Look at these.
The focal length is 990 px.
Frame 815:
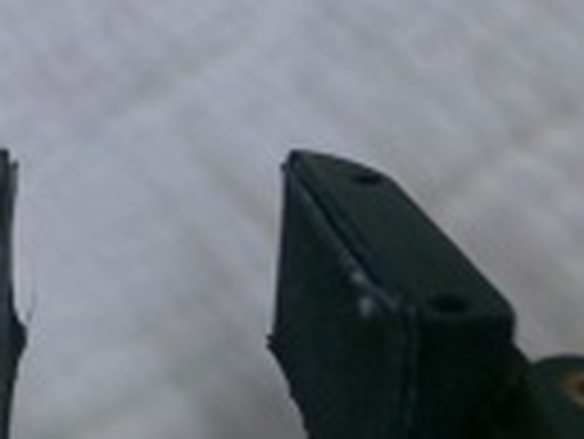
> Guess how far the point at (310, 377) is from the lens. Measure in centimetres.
9.4
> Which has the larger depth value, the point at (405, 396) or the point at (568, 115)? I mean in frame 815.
point at (568, 115)
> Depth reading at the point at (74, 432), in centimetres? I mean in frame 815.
14.1
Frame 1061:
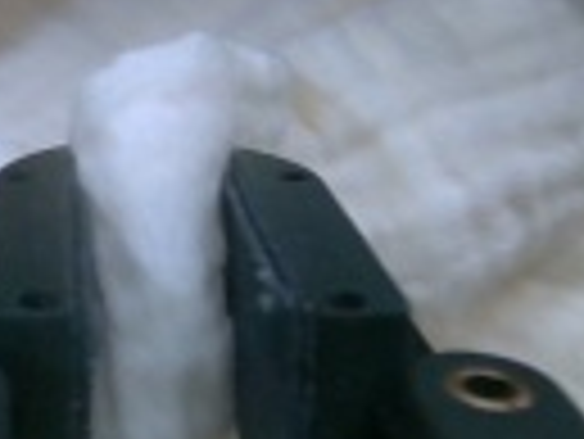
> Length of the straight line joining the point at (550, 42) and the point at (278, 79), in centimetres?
4.2
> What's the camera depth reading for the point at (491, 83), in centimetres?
14.7
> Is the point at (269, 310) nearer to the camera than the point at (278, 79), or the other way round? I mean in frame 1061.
point at (269, 310)
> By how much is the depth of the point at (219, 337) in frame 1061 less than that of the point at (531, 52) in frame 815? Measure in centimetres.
7.6
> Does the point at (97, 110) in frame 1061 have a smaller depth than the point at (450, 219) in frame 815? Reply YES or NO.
YES.
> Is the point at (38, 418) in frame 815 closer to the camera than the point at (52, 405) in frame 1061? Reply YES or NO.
NO.
